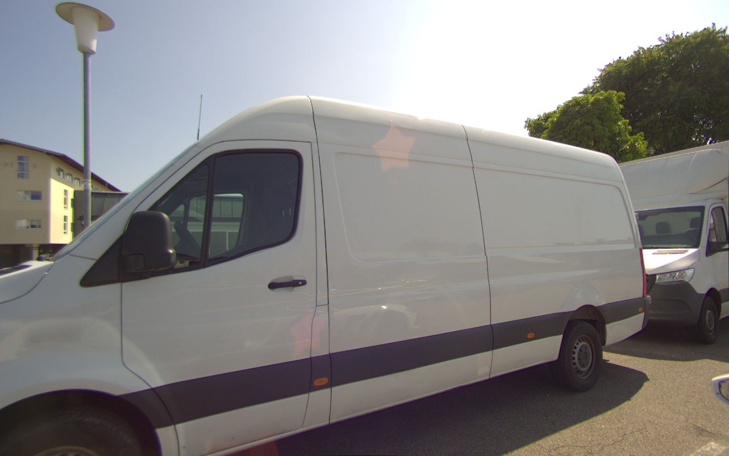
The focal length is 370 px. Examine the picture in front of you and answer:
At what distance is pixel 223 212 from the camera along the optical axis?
2362 mm

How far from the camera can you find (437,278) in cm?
296

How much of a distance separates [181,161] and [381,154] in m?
1.40

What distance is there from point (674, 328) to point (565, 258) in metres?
4.63

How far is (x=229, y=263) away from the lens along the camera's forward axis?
2149 mm

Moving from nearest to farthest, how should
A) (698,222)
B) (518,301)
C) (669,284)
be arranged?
(518,301) → (669,284) → (698,222)

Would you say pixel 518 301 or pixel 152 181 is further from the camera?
pixel 518 301

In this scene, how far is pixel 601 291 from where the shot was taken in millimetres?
4128

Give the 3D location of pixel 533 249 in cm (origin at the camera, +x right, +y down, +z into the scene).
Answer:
(163, 17, 365)

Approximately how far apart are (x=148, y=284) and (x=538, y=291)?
323cm

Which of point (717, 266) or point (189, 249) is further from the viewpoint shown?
point (717, 266)

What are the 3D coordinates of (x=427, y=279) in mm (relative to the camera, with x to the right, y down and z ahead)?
(468, 364, 2913)

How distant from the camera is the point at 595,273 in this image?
13.6 feet

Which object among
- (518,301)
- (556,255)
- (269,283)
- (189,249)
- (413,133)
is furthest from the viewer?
(556,255)

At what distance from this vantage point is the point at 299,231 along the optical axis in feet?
8.05

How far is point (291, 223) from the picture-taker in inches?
95.5

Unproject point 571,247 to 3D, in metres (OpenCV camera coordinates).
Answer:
(2.18, 0.17, 3.98)

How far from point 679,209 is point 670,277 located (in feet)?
5.07

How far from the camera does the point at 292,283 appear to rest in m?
2.36

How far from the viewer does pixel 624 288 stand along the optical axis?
4.44m

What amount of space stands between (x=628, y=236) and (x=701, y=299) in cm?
234

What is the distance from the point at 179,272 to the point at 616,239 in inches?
184

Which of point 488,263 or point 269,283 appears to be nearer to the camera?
point 269,283
